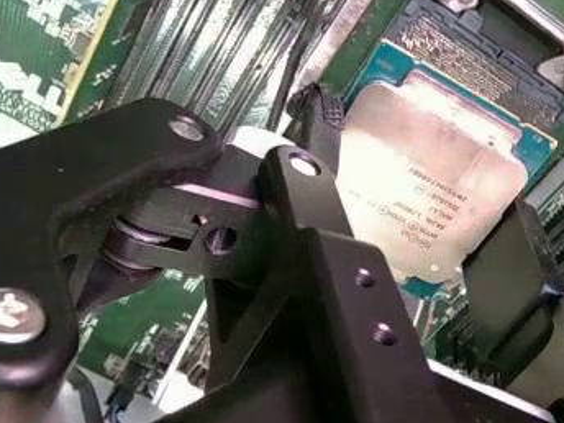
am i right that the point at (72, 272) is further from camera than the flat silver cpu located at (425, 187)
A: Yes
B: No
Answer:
B
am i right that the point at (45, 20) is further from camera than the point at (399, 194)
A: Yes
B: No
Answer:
A
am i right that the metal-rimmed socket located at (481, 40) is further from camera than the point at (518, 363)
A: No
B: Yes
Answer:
B
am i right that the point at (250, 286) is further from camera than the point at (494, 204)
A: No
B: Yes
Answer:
A
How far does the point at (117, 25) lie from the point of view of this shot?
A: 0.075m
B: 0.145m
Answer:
B
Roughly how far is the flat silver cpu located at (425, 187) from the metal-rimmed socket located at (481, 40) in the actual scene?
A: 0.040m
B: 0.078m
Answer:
A
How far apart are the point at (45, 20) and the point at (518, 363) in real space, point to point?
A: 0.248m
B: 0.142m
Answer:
B
